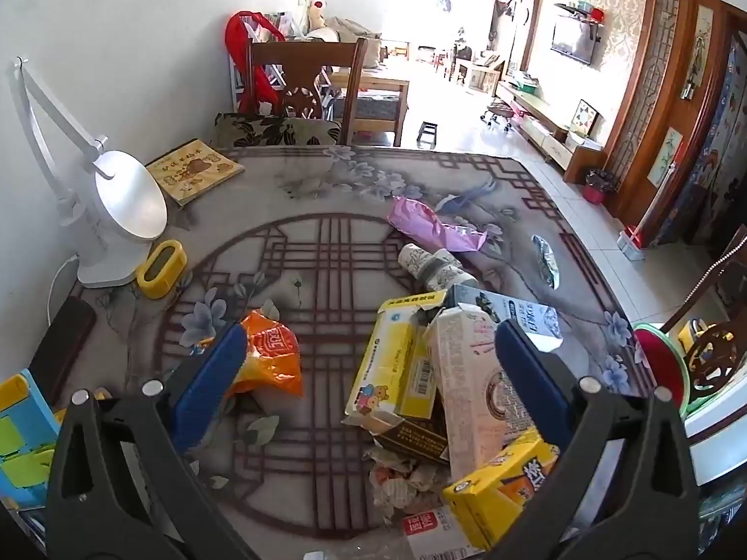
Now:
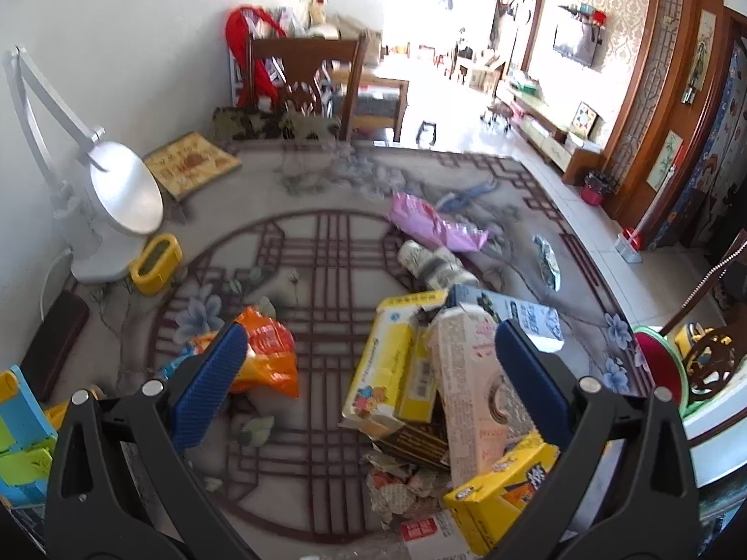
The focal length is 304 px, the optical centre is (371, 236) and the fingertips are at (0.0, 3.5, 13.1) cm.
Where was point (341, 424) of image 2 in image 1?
[344, 421]
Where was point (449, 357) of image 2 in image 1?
[447, 355]
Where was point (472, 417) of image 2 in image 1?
[470, 413]
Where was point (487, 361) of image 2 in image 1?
[485, 359]
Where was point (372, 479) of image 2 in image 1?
[374, 474]
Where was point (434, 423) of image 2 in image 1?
[435, 420]
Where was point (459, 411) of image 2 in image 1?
[457, 407]
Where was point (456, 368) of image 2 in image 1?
[455, 366]
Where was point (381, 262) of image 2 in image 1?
[382, 264]
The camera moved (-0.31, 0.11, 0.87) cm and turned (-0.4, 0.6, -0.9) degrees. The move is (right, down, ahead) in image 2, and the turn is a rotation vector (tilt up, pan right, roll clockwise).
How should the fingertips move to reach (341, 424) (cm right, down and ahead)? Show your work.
In image 1: (344, 421)
Lens distortion: too large to triangulate
Depth by eye: about 23.0 cm
Right of the camera: about -2.7 cm
Down from the camera: about 16.6 cm
From the fingertips = (right, down, depth) - fingertips = (-2.7, 16.6, 23.0) - (0.0, 3.5, 13.1) = (-2.7, 13.1, 9.9) cm
Would the fingertips close on that exact spot? no
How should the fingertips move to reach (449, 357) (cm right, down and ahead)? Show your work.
In image 1: (447, 355)
Lens distortion: small
Corrected for the turn = (447, 355) rotated by (0.4, -0.6, 0.9) degrees = (442, 353)
Disparity in x = 442 - 449 = -7 px, too small to triangulate
Depth by eye: about 20.9 cm
Right of the camera: about 5.8 cm
Down from the camera: about 9.1 cm
From the fingertips = (right, down, depth) - fingertips = (5.8, 9.1, 20.9) - (0.0, 3.5, 13.1) = (5.8, 5.6, 7.8) cm
Would the fingertips close on that exact spot? no
